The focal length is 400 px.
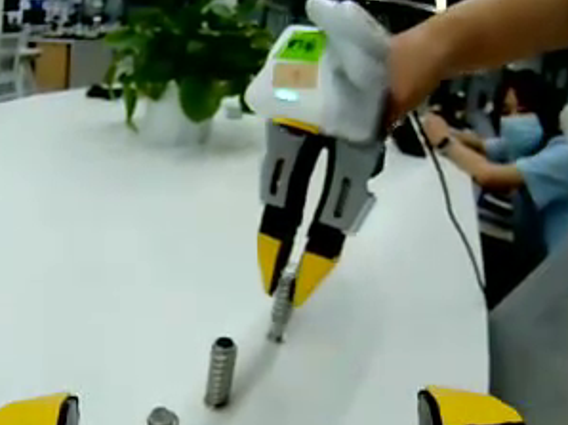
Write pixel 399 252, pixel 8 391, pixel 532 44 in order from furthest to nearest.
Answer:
1. pixel 399 252
2. pixel 532 44
3. pixel 8 391

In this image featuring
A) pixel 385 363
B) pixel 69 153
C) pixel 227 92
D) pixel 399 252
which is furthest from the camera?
pixel 227 92

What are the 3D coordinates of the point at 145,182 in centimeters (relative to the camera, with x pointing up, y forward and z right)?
(4.5, 56.8, -20.2)

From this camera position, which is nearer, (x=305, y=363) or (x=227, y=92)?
(x=305, y=363)

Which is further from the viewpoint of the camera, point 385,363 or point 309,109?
point 385,363

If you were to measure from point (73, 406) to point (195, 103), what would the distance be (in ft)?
2.09

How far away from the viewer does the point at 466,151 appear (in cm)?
99.6

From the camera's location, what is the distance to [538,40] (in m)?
0.25

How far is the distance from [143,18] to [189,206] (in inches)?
16.65

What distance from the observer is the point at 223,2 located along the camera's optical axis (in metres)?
0.66

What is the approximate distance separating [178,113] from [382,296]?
0.51 metres

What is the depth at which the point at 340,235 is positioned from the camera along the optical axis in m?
0.27

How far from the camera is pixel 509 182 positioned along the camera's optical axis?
0.92 metres

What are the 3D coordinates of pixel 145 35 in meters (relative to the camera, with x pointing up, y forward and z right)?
(0.321, 0.647, -0.243)

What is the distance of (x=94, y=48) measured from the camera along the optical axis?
3948 millimetres

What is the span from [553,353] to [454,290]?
0.537 ft

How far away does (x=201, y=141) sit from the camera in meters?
0.79

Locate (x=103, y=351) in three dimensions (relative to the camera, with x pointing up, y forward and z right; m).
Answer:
(-0.105, 0.268, -0.133)

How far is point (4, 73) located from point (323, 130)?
314.4 cm

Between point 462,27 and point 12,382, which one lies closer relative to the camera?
point 12,382

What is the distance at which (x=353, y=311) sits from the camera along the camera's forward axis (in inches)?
14.90

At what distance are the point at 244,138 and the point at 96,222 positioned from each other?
19.34 inches

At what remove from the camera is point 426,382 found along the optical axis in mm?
303
